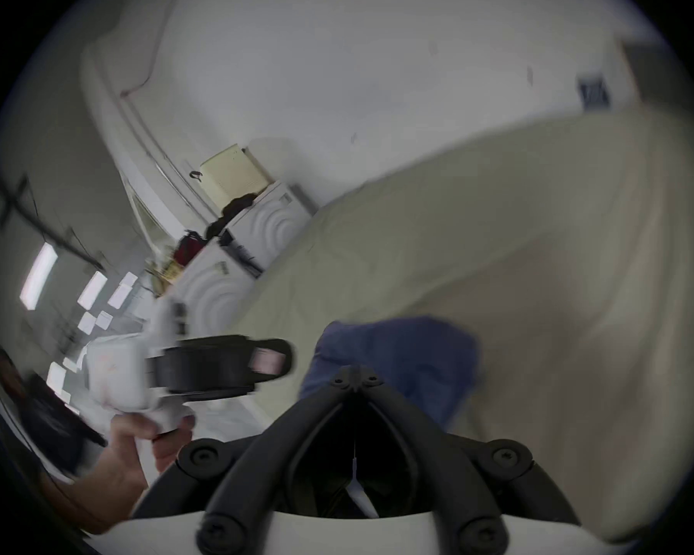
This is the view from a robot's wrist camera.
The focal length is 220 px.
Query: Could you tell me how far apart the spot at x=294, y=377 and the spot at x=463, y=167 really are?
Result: Around 33.5 inches
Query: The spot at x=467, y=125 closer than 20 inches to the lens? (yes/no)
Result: No
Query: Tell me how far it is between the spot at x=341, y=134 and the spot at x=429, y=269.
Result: Around 44.4 inches
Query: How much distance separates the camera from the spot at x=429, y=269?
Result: Around 14.7 inches
